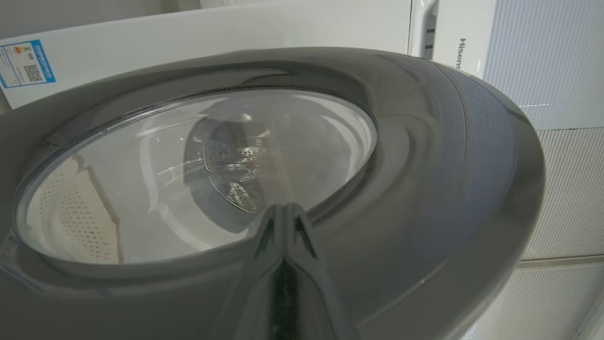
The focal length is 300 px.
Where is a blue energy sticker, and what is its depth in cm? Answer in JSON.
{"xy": [20, 64], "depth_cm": 47.6}
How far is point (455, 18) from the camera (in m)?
0.408
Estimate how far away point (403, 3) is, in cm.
40.2
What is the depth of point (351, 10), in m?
0.407
